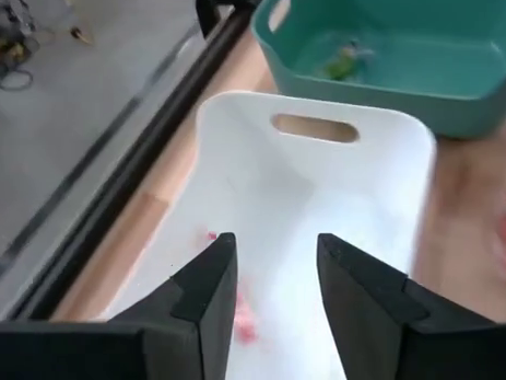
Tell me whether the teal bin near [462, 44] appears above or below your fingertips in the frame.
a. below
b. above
b
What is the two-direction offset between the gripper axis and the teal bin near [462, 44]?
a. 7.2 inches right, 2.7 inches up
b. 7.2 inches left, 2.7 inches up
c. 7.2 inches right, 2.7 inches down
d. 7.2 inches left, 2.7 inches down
a
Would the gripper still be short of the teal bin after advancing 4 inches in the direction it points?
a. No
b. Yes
b
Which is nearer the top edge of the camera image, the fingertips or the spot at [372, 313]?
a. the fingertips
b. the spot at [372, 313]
a
